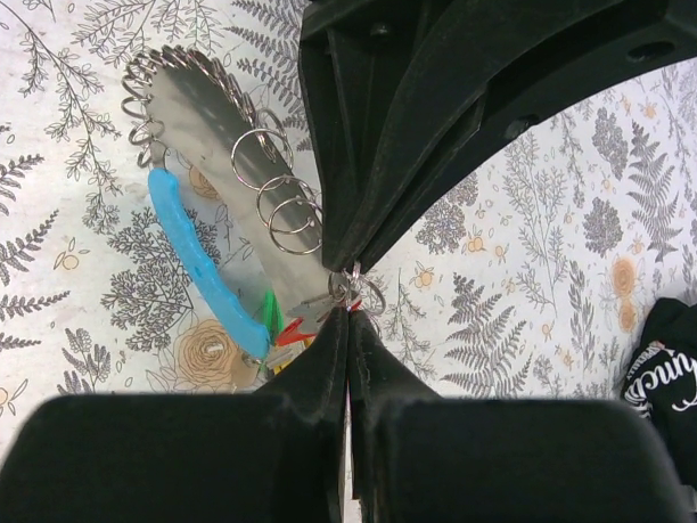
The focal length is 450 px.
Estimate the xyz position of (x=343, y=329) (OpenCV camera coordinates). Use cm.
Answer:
(-0.1, 1.9, 12.1)

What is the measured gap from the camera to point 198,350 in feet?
0.857

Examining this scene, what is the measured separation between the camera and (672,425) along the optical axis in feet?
1.315

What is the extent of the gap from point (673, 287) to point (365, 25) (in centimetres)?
52.7

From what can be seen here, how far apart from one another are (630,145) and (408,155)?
0.458 meters

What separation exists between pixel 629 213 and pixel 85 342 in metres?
0.496

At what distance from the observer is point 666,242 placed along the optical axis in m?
0.490

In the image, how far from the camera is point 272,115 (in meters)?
0.283

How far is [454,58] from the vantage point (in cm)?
9.1

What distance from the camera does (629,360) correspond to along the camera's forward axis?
44.9 cm

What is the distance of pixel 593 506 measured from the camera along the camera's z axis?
1.15 inches

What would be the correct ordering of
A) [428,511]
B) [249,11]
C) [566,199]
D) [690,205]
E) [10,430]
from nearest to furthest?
[428,511] → [10,430] → [249,11] → [566,199] → [690,205]

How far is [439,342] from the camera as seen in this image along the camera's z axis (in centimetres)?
34.1

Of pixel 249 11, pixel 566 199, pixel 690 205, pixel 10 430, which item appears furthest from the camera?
pixel 690 205

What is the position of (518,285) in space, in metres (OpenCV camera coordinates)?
(0.147, 0.021, 0.382)

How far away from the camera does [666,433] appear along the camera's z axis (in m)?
0.412

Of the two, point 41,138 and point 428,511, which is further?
point 41,138

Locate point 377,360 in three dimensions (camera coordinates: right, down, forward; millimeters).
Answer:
(6, 22, 98)

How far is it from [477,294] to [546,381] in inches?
4.40

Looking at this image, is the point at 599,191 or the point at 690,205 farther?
the point at 690,205

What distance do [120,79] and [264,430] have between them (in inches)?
10.71

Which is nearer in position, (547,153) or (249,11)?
(249,11)
